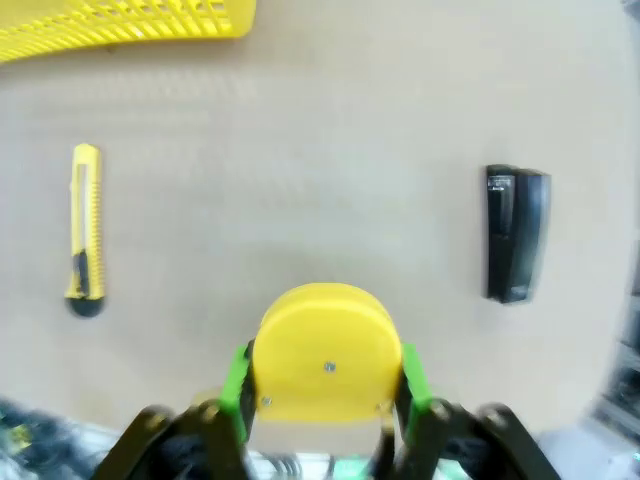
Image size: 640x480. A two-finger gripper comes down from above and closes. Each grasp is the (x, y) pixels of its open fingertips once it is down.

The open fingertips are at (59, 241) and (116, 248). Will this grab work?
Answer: Yes

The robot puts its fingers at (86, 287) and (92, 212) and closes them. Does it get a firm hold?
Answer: No

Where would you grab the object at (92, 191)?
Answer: [[67, 241], [106, 243]]

